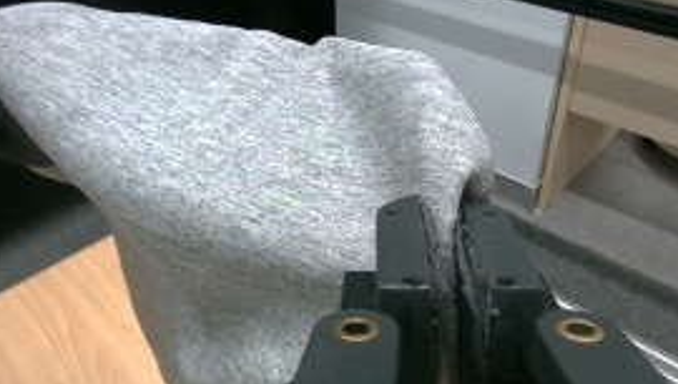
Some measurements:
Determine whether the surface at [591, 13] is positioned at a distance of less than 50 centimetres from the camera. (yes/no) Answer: no
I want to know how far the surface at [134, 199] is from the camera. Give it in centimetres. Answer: 13.3 centimetres
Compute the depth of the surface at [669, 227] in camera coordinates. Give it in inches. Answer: 55.3 inches
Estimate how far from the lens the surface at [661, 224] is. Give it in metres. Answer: 1.420 metres
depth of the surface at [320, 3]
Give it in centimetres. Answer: 138.7 centimetres
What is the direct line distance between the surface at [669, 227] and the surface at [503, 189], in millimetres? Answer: 459 millimetres
